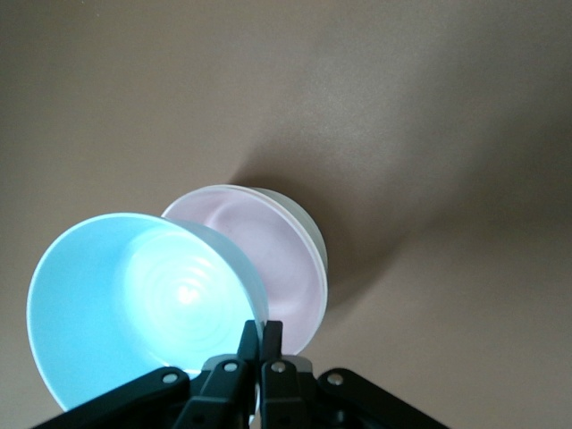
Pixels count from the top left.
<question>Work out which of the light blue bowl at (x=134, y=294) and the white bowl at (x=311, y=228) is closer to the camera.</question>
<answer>light blue bowl</answer>
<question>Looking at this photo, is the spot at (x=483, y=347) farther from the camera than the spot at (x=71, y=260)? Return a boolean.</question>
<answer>True</answer>
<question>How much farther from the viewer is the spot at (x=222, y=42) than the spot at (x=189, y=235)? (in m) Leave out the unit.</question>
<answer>0.088</answer>
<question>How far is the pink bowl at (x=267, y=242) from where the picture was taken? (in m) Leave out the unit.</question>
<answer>0.241</answer>
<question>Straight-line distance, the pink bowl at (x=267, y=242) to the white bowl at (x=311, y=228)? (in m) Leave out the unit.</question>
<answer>0.035</answer>
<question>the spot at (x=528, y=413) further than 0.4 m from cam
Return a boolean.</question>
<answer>False</answer>
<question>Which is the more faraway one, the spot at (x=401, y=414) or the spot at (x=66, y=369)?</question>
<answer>spot at (x=66, y=369)</answer>
